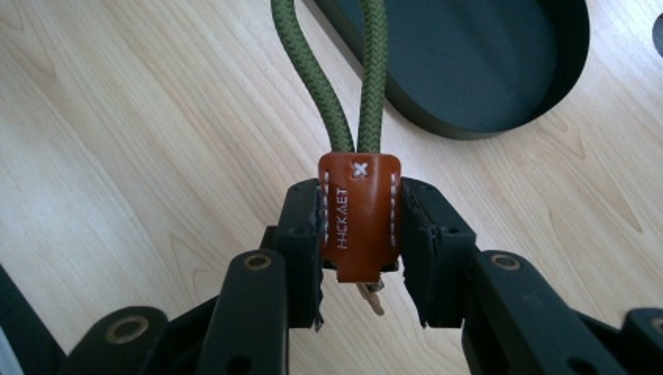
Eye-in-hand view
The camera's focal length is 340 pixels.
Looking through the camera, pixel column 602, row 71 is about 11 inches away.
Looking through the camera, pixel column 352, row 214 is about 4 inches away.
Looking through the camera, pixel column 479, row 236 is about 10 inches away.
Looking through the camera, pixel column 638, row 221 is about 10 inches away.
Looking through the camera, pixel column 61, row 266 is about 9 inches away.
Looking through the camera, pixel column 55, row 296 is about 9 inches away.
